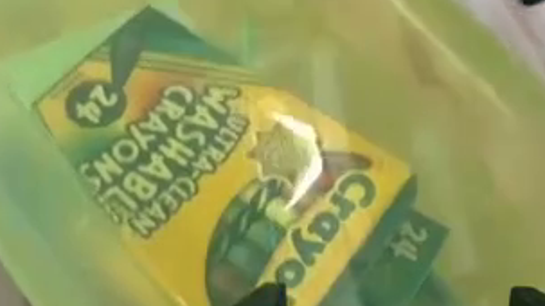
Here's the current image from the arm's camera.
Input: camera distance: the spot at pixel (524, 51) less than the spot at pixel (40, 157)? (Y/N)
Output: N.
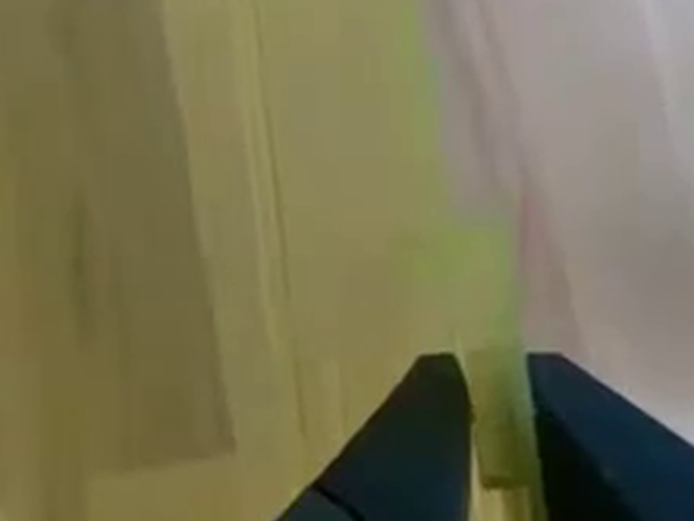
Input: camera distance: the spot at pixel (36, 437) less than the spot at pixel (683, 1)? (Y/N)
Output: Y.
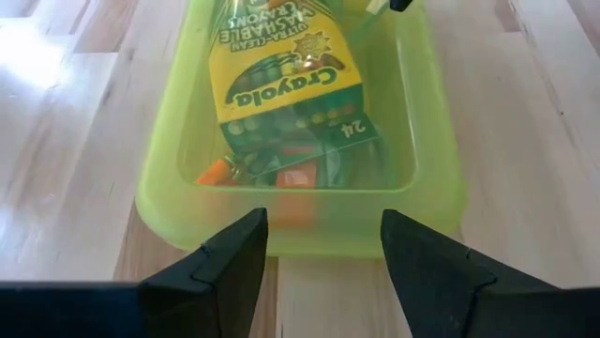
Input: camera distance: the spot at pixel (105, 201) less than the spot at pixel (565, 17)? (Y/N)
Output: Y.
